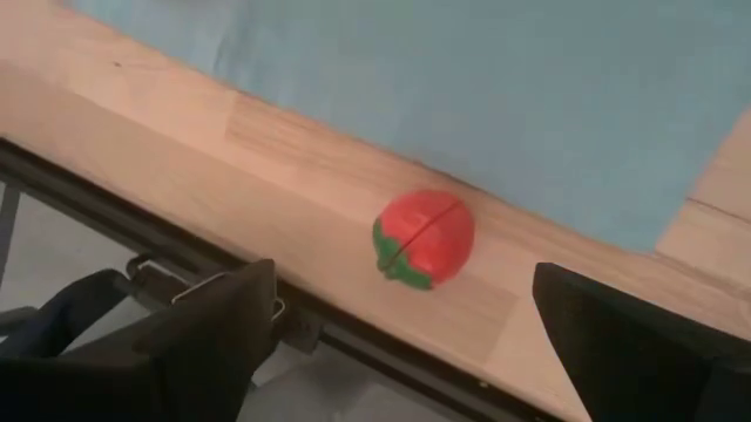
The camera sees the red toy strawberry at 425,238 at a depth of 15 centimetres.
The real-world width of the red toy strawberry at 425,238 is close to 4 centimetres.
